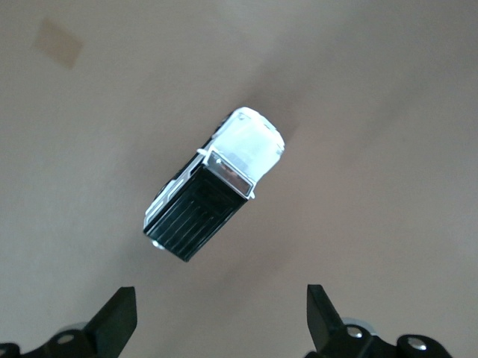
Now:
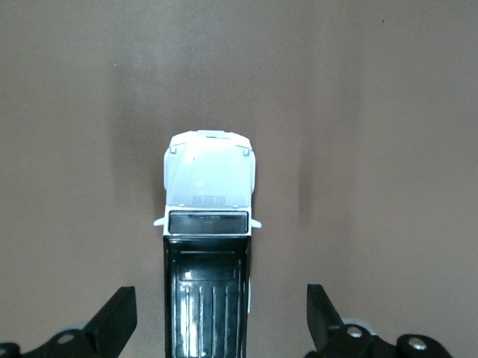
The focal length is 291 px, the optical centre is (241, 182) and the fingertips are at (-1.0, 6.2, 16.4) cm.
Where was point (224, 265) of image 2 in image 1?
[221, 204]
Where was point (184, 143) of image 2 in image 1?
[250, 118]
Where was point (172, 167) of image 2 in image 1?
[232, 126]
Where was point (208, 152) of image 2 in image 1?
[259, 134]
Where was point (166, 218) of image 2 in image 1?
[209, 153]
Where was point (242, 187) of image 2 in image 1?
[260, 169]
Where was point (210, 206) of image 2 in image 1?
[235, 165]
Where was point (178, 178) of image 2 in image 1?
[231, 136]
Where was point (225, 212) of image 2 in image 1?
[241, 175]
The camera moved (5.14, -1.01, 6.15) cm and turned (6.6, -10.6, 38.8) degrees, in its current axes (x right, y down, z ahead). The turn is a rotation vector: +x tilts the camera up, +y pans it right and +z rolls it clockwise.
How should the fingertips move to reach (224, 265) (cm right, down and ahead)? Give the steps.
Match in image 1: (221, 204)
Lens distortion: small
Corrected for the turn = (221, 204) rotated by (-6.6, 10.6, -38.8) degrees = (301, 226)
Parallax in x = 301 - 224 = 77 px
Pixels from centre = 301 - 241 = 60 px
Depth = (focal length * move right - pixels from centre * move ahead) / parallax = (291 * 5.14 - 60 * 6.15) / 77 = (1495.74 - 369) / 77 = 1126.74 / 77 = 14.6 cm
Right of the camera = (x - centre x) * depth / focal length = (224 - 241) * 14.6 / 291 = -0.9 cm
Down from the camera = (y - centre y) * depth / focal length = (265 - 182) * 14.6 / 291 = 4.2 cm
From the fingertips = (right, down, depth) - fingertips = (-0.9, 4.2, 14.6) - (-1.0, 6.2, 16.4) = (0.1, -2.0, -1.8) cm
Would closing now pinch that exact spot? no
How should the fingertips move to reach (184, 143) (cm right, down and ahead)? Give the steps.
Match in image 1: (250, 118)
Lens distortion: small
Corrected for the turn = (250, 118) rotated by (-6.6, 10.6, -38.8) degrees = (269, 140)
Parallax in x = 269 - 184 = 85 px
Pixels from centre = 269 - 241 = 28 px
Depth = (focal length * move right - pixels from centre * move ahead) / parallax = (291 * 5.14 - 28 * 6.15) / 85 = (1495.74 - 172.2) / 85 = 1323.54 / 85 = 15.6 cm
Right of the camera = (x - centre x) * depth / focal length = (184 - 241) * 15.6 / 291 = -3.1 cm
Down from the camera = (y - centre y) * depth / focal length = (143 - 182) * 15.6 / 291 = -2.1 cm
From the fingertips = (right, down, depth) - fingertips = (-3.1, -2.1, 15.6) - (-1.0, 6.2, 16.4) = (-2.1, -8.3, -0.8) cm
Would closing now pinch that exact spot? no
